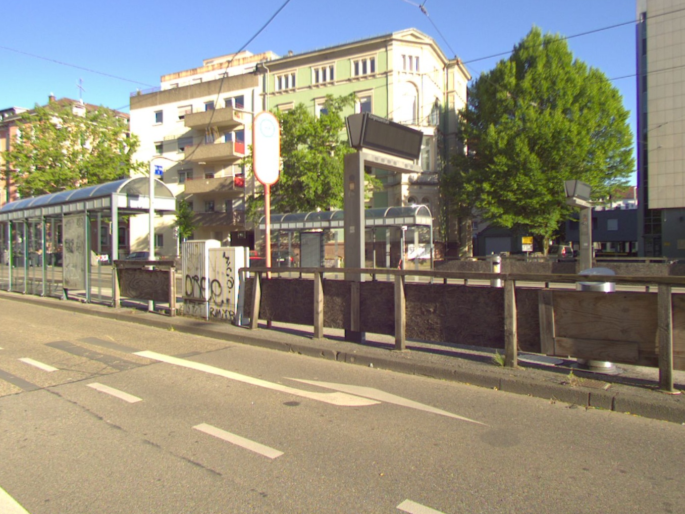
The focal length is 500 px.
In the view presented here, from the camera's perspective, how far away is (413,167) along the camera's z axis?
819cm

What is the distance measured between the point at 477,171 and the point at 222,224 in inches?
800

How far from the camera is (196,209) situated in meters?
43.2

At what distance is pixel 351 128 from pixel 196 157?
36664 mm

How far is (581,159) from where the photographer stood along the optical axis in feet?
111

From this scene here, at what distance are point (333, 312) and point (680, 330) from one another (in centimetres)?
410

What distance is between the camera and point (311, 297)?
7601mm

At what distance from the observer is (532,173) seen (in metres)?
28.8

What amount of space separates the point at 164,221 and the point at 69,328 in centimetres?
3752

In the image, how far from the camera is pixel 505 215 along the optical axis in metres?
30.8

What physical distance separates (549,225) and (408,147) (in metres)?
28.7

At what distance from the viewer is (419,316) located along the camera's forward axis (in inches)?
253

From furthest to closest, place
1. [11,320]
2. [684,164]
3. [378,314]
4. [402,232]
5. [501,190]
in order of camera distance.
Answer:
[684,164], [501,190], [402,232], [11,320], [378,314]

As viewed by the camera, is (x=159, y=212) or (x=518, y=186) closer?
(x=159, y=212)

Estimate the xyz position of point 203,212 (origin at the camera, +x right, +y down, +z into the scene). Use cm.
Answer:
(-1204, -375, 4299)

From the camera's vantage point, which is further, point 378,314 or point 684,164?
point 684,164

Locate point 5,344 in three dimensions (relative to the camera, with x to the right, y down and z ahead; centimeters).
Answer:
(-527, 134, 769)

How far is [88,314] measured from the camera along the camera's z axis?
10.9 m

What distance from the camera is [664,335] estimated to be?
480 cm

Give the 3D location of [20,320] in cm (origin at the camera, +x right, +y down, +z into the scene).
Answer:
(-675, 130, 1032)

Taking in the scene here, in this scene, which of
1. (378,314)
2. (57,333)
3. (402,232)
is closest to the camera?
(378,314)

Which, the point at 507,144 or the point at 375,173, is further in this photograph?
the point at 375,173

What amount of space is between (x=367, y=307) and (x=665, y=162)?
34.9m
